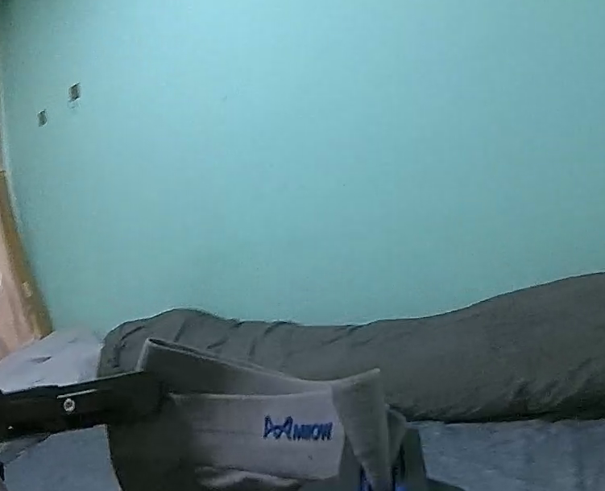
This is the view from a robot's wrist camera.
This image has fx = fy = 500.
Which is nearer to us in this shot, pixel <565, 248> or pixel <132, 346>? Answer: Pixel <565, 248> is closer to the camera.
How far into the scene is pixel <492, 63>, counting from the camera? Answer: I'd estimate 109 cm.
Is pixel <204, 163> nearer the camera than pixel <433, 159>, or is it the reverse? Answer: Closer: pixel <433, 159>
